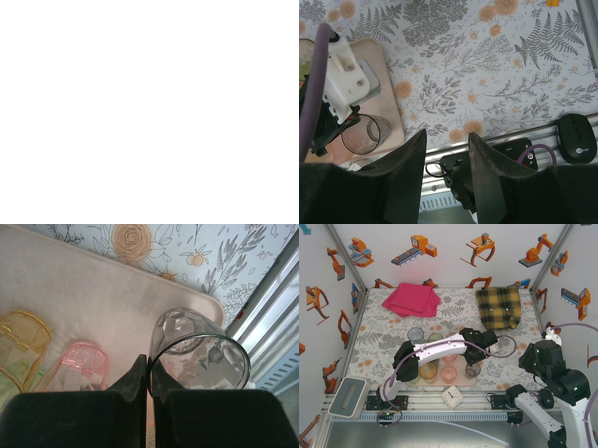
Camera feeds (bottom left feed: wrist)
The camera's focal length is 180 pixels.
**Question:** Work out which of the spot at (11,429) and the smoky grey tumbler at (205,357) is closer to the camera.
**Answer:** The spot at (11,429).

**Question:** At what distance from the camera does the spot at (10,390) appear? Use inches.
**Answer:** 6.3in.

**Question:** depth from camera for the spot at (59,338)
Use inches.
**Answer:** 9.5in.

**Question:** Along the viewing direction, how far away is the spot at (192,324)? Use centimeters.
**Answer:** 14.7cm.

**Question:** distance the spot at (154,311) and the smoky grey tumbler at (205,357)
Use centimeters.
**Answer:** 8.3cm.

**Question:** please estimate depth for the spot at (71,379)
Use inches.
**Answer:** 7.1in.

